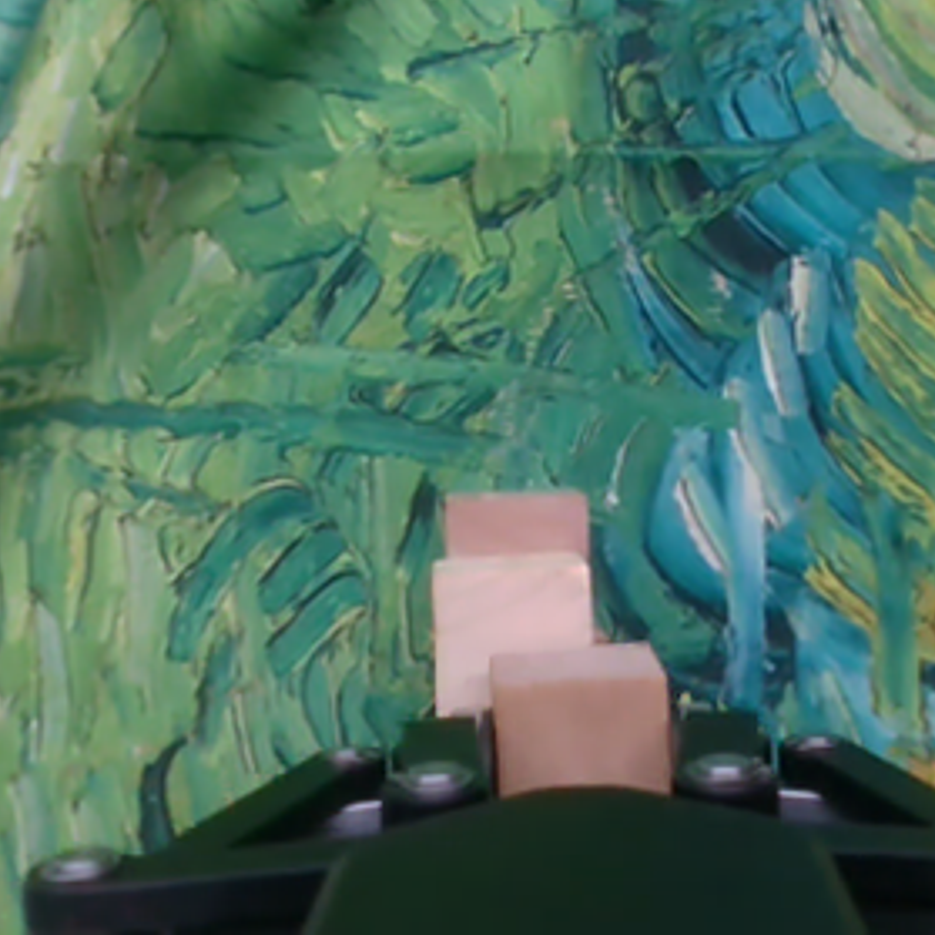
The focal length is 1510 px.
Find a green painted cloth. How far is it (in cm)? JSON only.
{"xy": [792, 135], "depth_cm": 35.7}
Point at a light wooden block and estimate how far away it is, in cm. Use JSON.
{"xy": [517, 521], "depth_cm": 31.7}
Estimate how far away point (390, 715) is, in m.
0.34
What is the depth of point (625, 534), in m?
0.35
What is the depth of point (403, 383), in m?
0.34
